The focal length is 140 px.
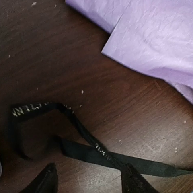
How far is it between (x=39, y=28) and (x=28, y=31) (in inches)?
0.89

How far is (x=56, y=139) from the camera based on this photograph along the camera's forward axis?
18.7 cm

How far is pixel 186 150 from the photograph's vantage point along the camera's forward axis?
0.663 feet

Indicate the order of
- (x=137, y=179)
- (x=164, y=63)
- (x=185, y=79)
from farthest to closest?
1. (x=164, y=63)
2. (x=185, y=79)
3. (x=137, y=179)

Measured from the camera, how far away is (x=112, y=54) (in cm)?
21.5

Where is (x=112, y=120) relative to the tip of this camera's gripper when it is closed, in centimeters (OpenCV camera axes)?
(2.9, -1.9, 10.9)

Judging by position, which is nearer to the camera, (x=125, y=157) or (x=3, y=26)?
(x=125, y=157)

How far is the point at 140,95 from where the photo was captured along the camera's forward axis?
0.212 meters

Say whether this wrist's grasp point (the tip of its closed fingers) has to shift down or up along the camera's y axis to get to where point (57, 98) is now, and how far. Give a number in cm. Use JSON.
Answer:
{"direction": "up", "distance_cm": 5.3}

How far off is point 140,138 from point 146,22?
187 mm

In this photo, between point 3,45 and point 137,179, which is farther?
point 3,45

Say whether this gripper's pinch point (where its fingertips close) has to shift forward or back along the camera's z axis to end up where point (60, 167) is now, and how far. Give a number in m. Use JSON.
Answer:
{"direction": "forward", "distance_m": 0.088}

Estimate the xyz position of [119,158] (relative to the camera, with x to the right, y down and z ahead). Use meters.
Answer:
(0.036, 0.093, 0.189)

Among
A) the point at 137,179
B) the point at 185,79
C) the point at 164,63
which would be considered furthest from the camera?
the point at 164,63

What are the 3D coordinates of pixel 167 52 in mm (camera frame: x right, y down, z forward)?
(121, -74, 200)

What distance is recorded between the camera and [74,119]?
195 mm

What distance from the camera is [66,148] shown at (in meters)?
0.186

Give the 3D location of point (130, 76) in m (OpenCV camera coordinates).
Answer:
(0.055, -0.033, 0.217)

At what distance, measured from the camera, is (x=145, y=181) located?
0.212 feet

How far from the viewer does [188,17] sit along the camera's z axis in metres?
0.173

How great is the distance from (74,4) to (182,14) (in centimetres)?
19.3

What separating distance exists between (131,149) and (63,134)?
0.349ft

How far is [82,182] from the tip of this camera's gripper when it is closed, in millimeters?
116

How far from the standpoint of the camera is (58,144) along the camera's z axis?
0.186 meters

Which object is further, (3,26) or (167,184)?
(3,26)

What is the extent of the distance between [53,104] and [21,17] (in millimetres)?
207

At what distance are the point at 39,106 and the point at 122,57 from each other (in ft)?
0.507
